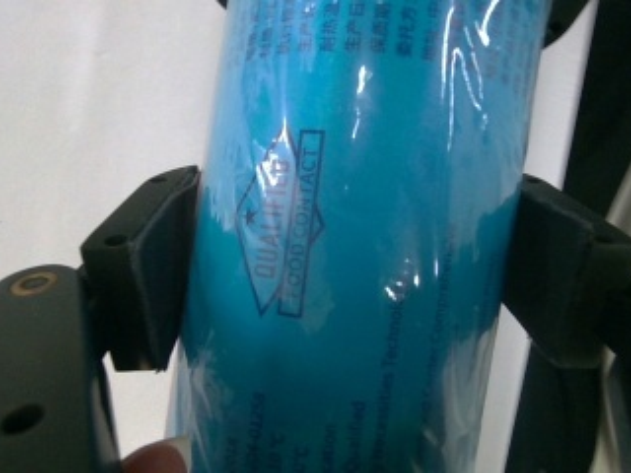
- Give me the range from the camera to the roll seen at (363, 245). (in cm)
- 6 cm.
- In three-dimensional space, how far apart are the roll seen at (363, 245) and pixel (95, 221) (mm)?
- 136 mm.
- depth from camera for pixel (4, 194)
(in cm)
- 16 cm.
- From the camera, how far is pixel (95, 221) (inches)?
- 6 in.
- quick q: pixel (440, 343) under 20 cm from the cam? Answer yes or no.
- Yes.
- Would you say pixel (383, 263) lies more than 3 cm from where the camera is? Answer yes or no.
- Yes.
